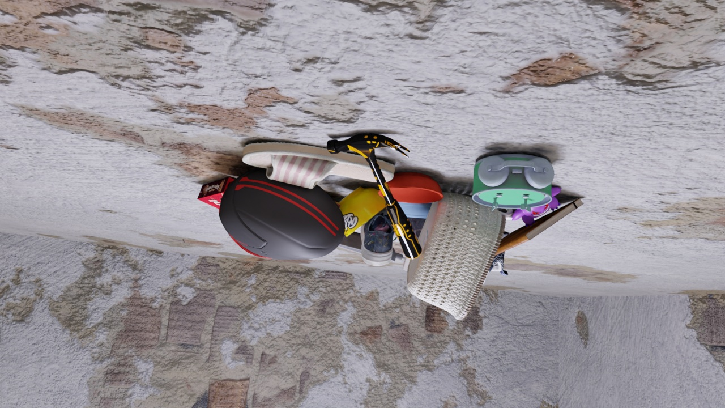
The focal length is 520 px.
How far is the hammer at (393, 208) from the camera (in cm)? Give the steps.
Edges: (331, 139), (417, 257)
Actual span across the view ≈ 24.7 cm
Span in pixels = √((417 - 331)² + (257 - 139)²) = 146 px
Depth = focal length · actual span / span in pixels = 520 · 24.7 / 146 = 88.0 cm
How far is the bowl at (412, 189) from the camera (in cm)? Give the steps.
Edges: (389, 187), (440, 187)
Actual span across the view ≈ 9.7 cm
Span in pixels = 440 - 389 = 51 px
Depth = focal length · actual span / span in pixels = 520 · 9.7 / 51 = 98.9 cm
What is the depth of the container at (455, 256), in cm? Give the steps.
Edges: (469, 197), (425, 302)
Actual span across the view ≈ 23.0 cm
Span in pixels = √((469 - 425)² + (302 - 197)²) = 114 px
Depth = focal length · actual span / span in pixels = 520 · 23.0 / 114 = 104.9 cm
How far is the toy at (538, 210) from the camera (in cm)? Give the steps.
Edges: (512, 219), (561, 189)
Actual span across the view ≈ 10.7 cm
Span in pixels = √((561 - 512)² + (219 - 189)²) = 57 px
Depth = focal length · actual span / span in pixels = 520 · 10.7 / 57 = 97.6 cm
